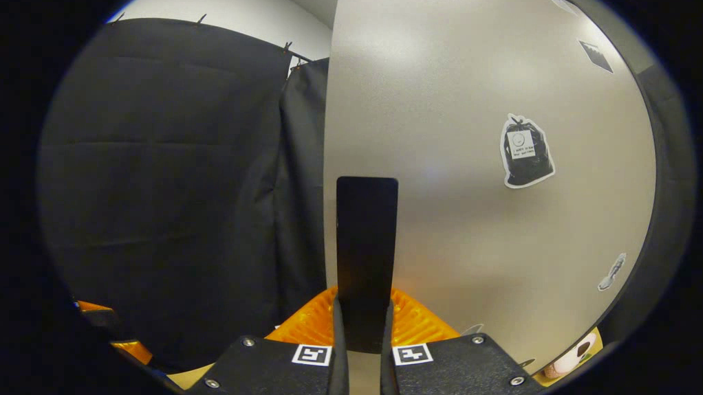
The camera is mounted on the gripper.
[INFO] direct distance the point at [400, 308]–the point at [472, 214] (cm): 9
[INFO] range the point at [391, 203] to the point at [425, 116] (cm): 9
[INFO] which farther the point at [380, 37] or the point at [528, 142]: point at [380, 37]
[INFO] the point at [391, 203] observed depth (cm): 11
